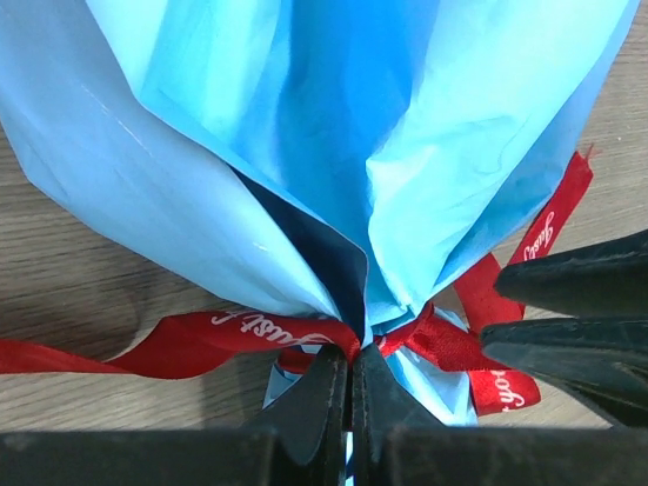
lateral delta fingertips to the red ribbon at pixel (195,340)
Tell me briefly.
About 4.5 cm to the left.
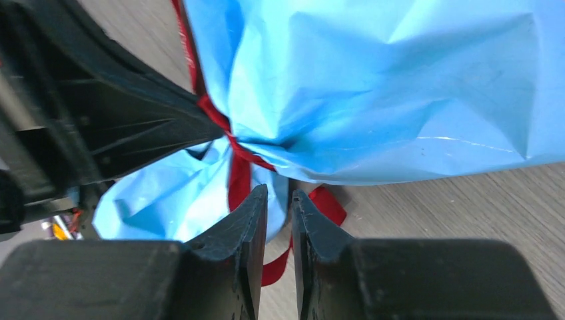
lateral delta fingertips to the blue paper at pixel (377,91)
Tell me briefly.
About 4.5 cm to the right.
